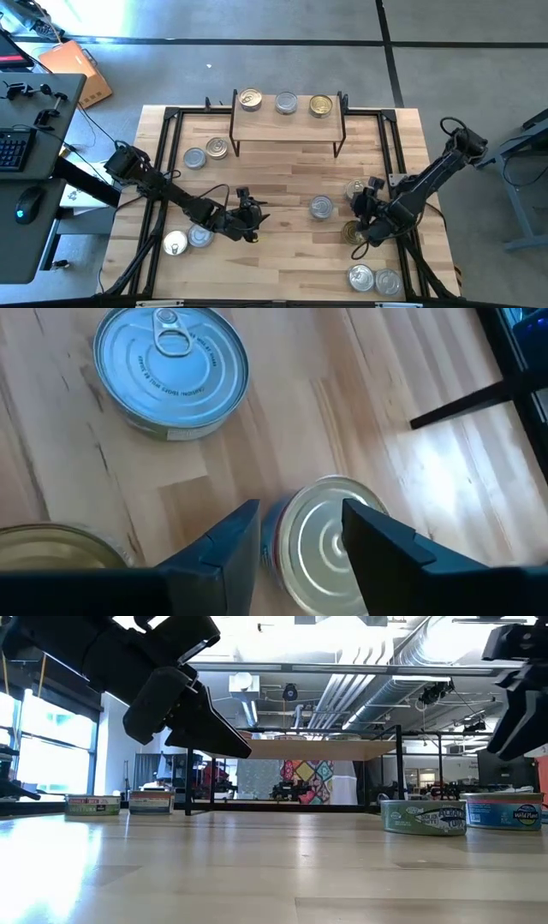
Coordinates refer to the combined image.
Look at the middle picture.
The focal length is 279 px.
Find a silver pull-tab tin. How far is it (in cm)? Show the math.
Position in the image: (171, 367)
Edges: (98, 374), (248, 374)
Apparent span = 248 - 98 = 150 px
Real span ≈ 8.4 cm
Depth = focal length × real span / apparent span = 279 × 8.4 / 150 = 15.6 cm
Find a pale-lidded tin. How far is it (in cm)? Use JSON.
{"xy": [321, 543], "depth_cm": 16.3}
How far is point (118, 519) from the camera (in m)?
0.16
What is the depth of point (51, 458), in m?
0.15
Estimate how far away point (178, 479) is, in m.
0.18
